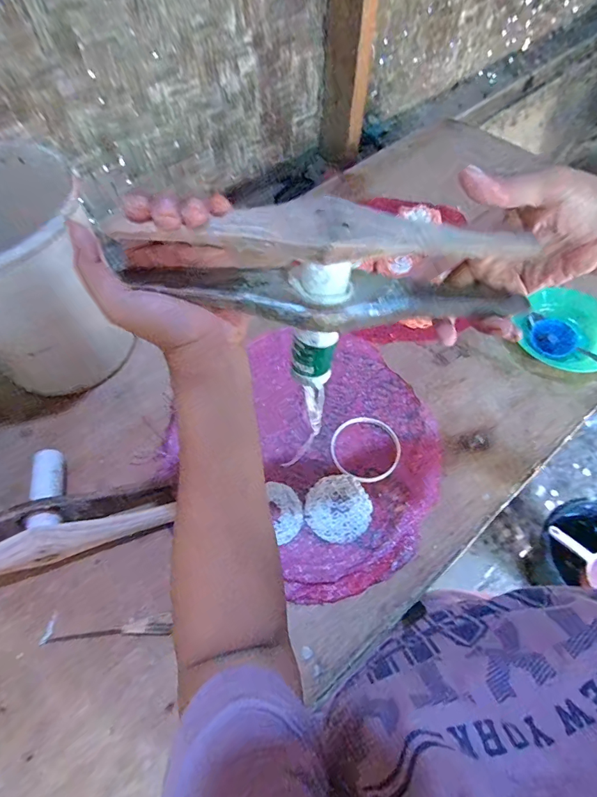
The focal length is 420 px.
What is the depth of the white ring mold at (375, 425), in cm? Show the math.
Edges: (329, 450), (401, 450)
Physical size ≈ 9.5 cm
Size in pixels = 401 - 329 = 72 px
Distance from the camera = focal length × physical size / size in pixels = 420 × 9.5 / 72 = 55.4 cm
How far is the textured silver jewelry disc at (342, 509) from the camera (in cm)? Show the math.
Edges: (338, 474), (338, 544)
Physical size ≈ 8.6 cm
Size in pixels = 544 - 474 = 70 px
Distance from the camera = focal length × physical size / size in pixels = 420 × 8.6 / 70 = 51.6 cm
